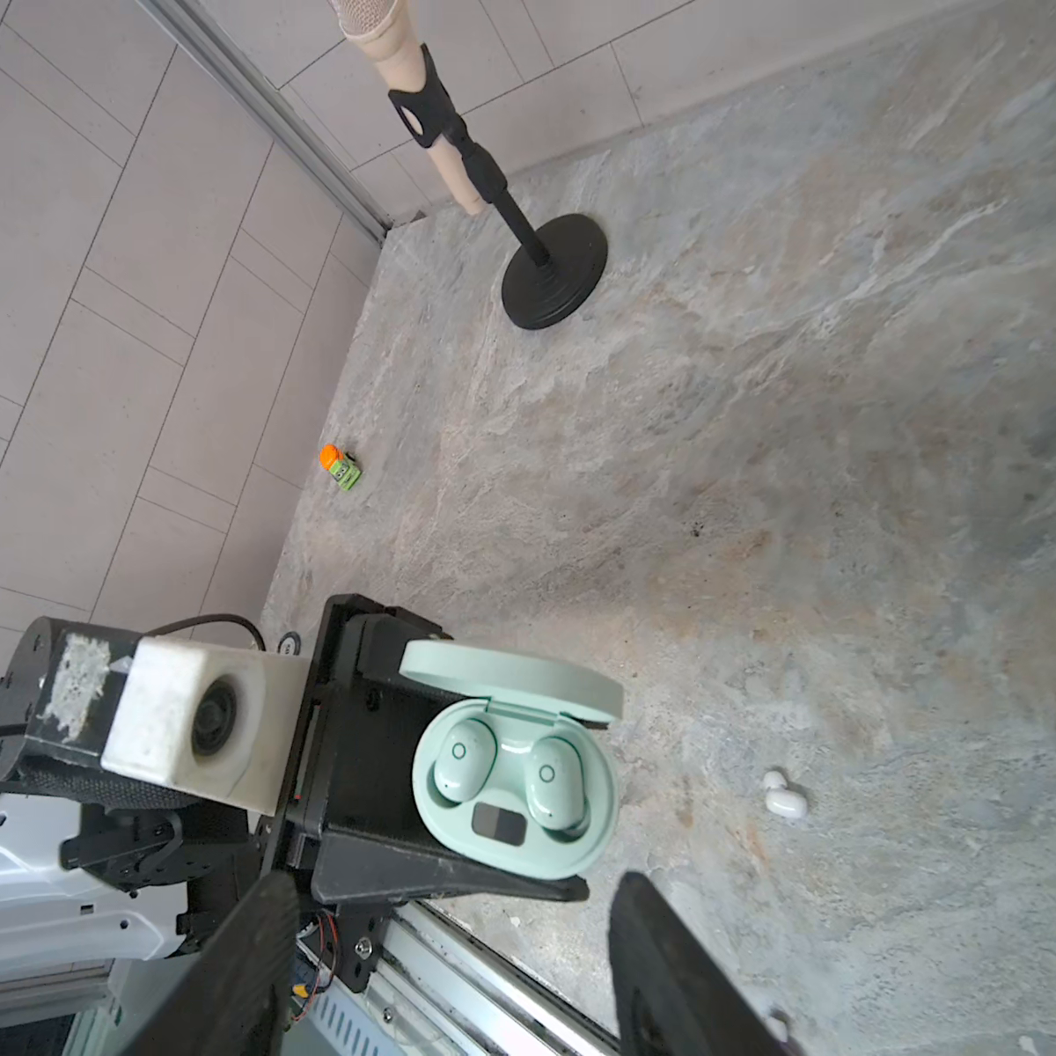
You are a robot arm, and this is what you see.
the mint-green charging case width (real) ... 0.057 m.
